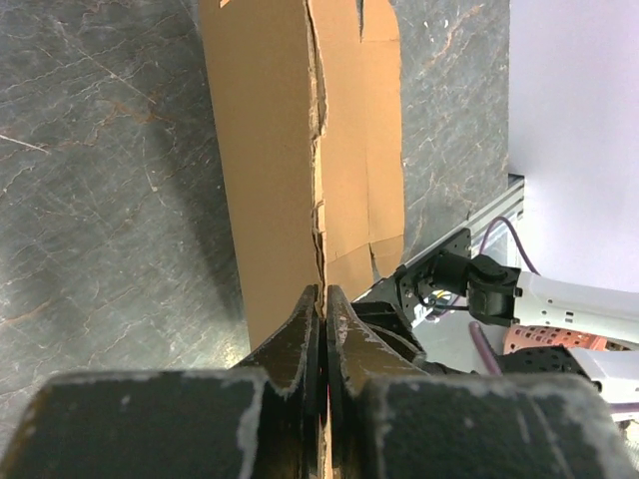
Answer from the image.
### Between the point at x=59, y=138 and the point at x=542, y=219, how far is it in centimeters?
Around 86.7 centimetres

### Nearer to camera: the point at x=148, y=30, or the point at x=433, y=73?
The point at x=148, y=30

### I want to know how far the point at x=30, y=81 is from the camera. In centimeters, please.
Around 27.0 centimetres

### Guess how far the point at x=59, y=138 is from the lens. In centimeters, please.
Around 28.8 centimetres

